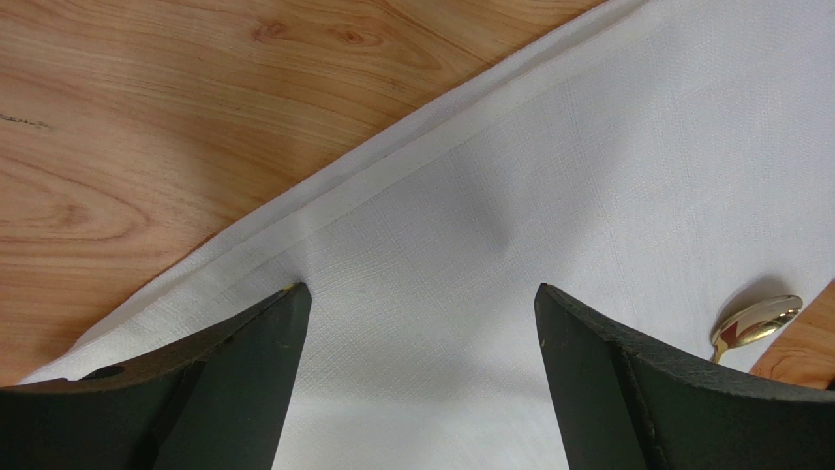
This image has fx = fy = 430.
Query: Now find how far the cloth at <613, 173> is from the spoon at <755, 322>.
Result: 137 millimetres
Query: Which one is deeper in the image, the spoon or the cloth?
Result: The spoon
